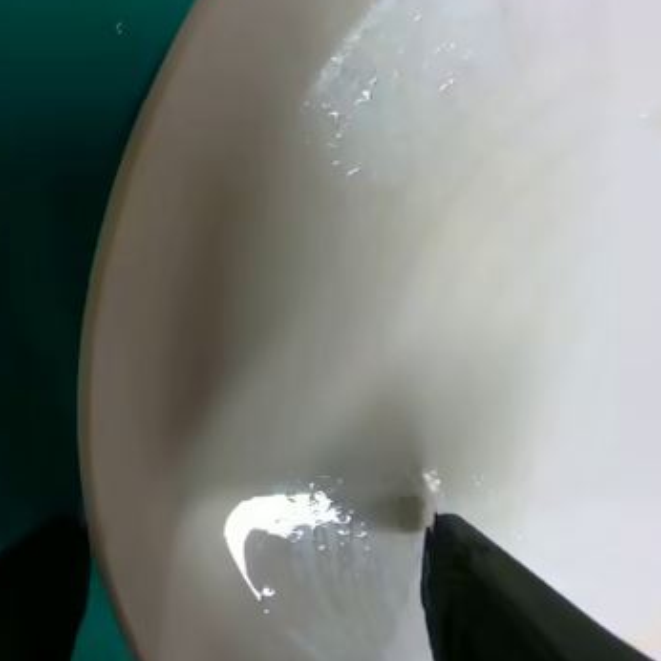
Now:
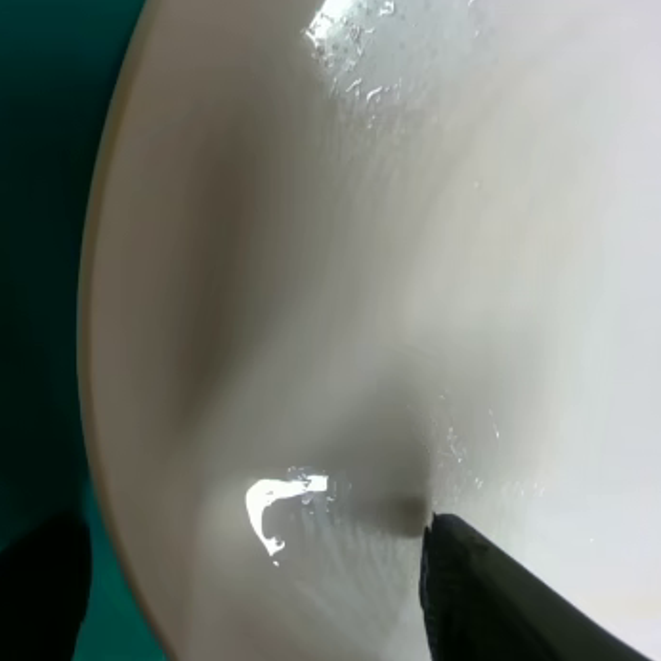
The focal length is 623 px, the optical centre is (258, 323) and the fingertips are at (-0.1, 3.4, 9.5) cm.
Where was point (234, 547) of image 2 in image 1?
[221, 580]
